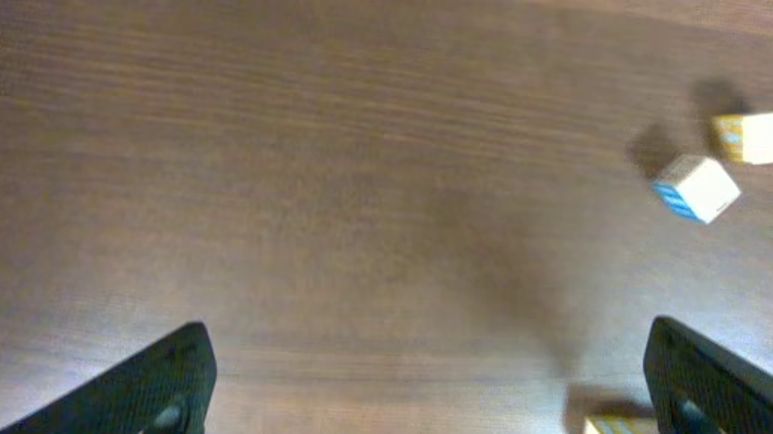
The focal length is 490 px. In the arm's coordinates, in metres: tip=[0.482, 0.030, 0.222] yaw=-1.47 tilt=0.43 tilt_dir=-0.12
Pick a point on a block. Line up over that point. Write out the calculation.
Block: at (695, 187)
Spot straight below the gripper: (396, 214)
Gap right in the picture ≈ 0.189 m
Gap up in the picture ≈ 0.021 m
Picture right, in the arm's axes = (cos(yaw), sin(yaw)) = (cos(-1.47), sin(-1.47)) = (0.101, -0.995)
Picture up, in the arm's axes = (-sin(yaw), cos(yaw)) = (0.995, 0.101)
Move = gap right × picture right + gap up × picture up = 0.189 × (0.101, -0.995) + 0.021 × (0.995, 0.101) = (0.040, -0.186) m
Target = tip + move = (0.482, 0.030) + (0.040, -0.186) = (0.522, -0.156) m
Length of the move = √(0.040² + (-0.186)²) = 0.190 m
Lined up already (within 0.02 m)? 0.190 ≥ 0.02, so no
